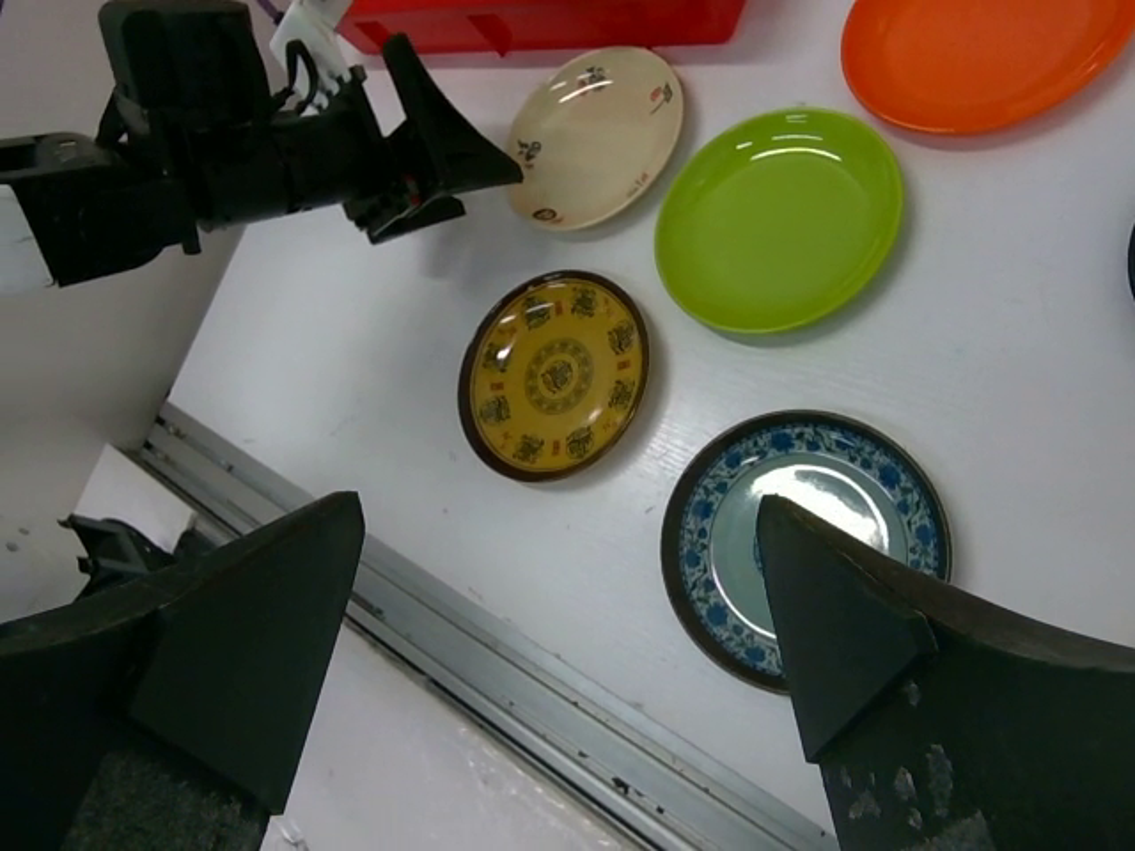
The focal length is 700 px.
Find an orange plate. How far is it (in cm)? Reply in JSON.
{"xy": [960, 66], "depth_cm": 39.6}
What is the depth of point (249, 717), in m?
0.10
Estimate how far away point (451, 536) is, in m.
0.50
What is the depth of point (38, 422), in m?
0.68
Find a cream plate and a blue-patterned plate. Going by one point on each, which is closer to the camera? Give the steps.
Cream plate: at (593, 137), depth ≈ 52.4 cm
Blue-patterned plate: at (834, 465), depth ≈ 37.9 cm
Comparison: 37.9 < 52.4
Closer: blue-patterned plate
